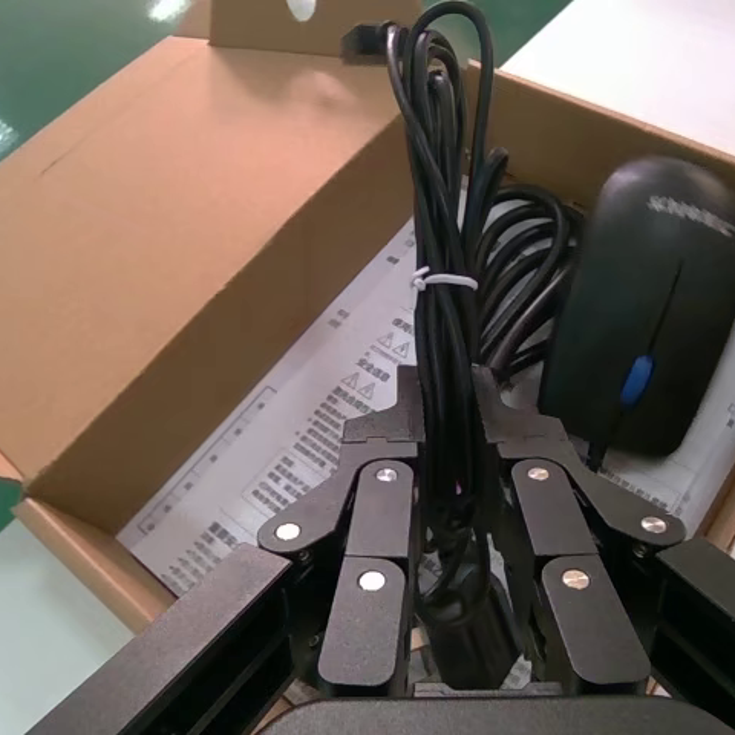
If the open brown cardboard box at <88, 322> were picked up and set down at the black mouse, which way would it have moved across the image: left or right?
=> Right.
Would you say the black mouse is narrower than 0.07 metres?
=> Yes.
